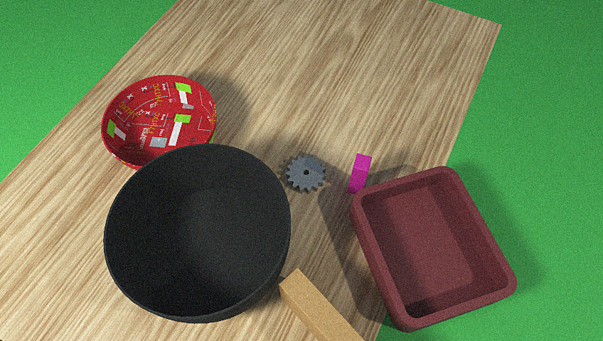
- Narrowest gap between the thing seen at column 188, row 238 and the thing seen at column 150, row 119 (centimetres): 0.8
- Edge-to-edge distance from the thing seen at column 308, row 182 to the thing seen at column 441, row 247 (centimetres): 3.7
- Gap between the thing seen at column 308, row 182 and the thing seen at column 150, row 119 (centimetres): 8.2
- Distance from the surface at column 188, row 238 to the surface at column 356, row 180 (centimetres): 17.2
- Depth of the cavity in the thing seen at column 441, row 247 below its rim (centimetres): 2.6
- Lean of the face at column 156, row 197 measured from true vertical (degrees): 10
